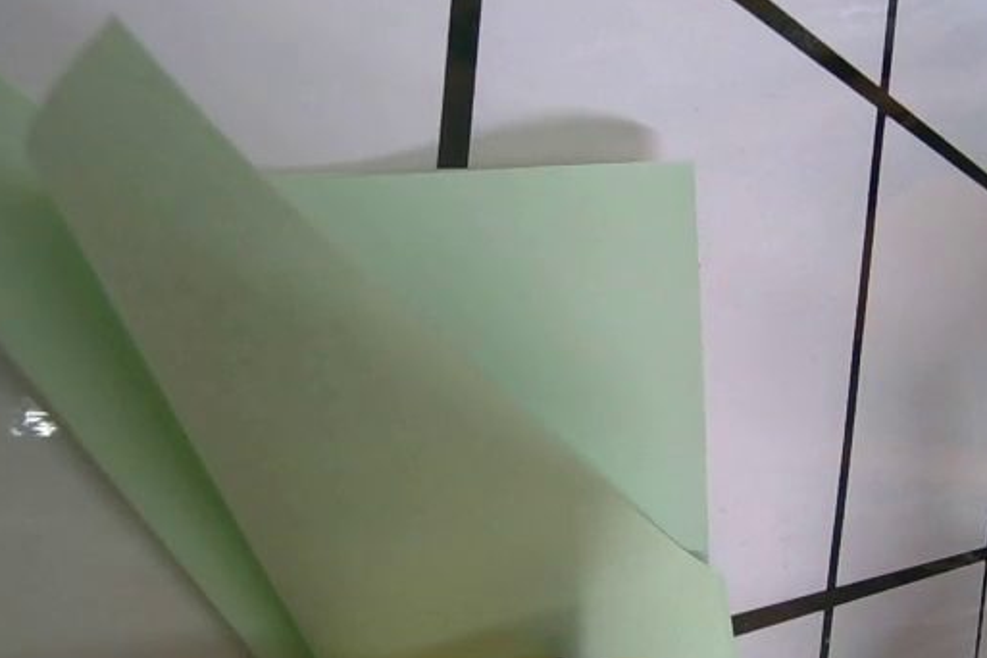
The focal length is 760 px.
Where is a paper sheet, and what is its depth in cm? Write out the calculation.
Pixel: (435, 545)
Opposite edges: (256, 553), (446, 346)
Size in the image = sqrt((446 - 256)^2 + (553 - 346)^2) = 281 px
Real size: about 2.8 cm
Depth = focal length * real size / size in the image = 760 * 2.8 / 281 = 7.6 cm
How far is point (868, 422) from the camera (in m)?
0.159
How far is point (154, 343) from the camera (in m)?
0.062
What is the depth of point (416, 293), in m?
0.080
